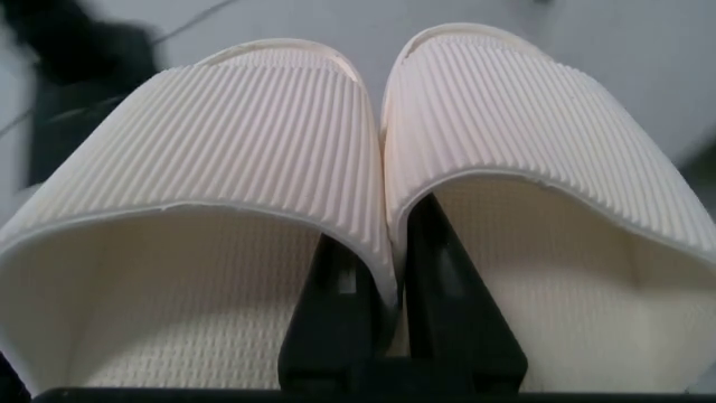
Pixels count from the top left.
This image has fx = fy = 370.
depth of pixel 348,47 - 946 mm
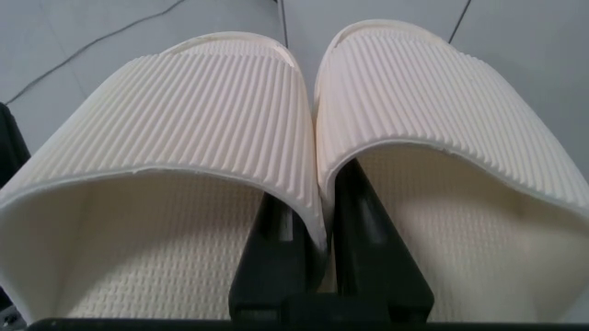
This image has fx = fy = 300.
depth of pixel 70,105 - 966 mm
